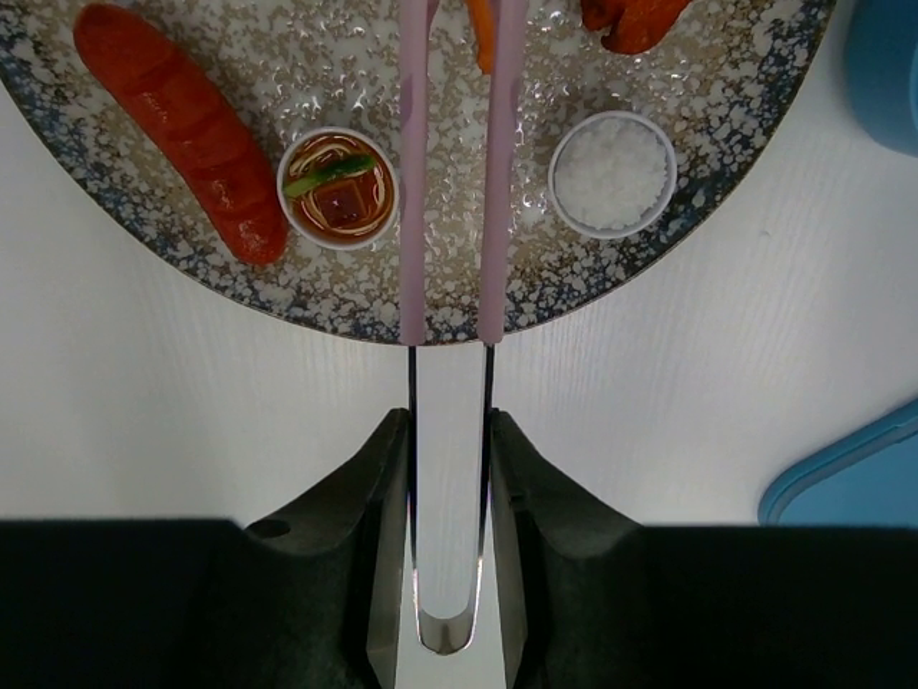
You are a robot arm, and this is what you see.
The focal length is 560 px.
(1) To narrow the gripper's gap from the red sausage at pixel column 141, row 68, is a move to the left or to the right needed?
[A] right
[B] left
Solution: [B] left
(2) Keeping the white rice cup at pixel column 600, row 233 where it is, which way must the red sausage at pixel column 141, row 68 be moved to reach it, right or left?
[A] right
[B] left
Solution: [A] right
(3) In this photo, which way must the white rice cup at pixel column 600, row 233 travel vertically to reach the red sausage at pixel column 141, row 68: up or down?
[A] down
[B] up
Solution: [B] up
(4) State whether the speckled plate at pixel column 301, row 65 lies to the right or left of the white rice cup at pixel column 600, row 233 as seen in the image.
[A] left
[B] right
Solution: [A] left
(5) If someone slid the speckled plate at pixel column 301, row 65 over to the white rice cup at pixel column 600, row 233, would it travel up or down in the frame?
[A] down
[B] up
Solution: [A] down
